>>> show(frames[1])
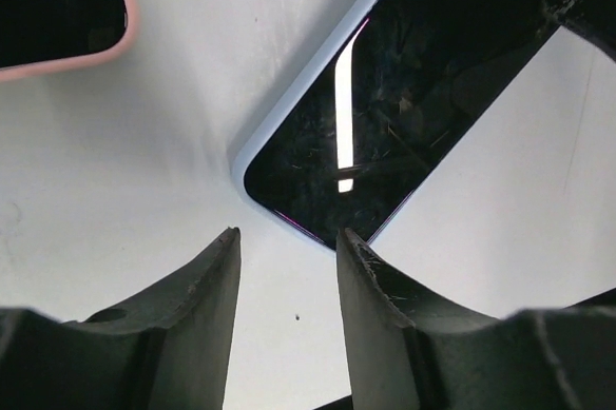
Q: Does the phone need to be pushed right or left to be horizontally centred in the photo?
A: left
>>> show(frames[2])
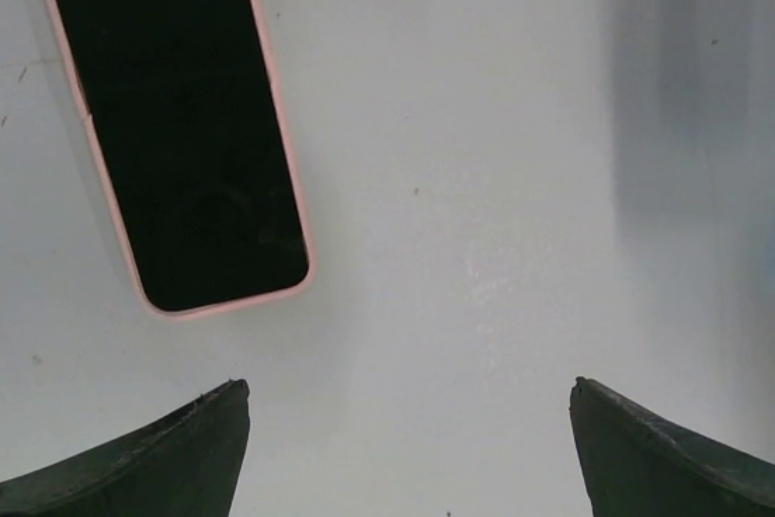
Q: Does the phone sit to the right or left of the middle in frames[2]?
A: left
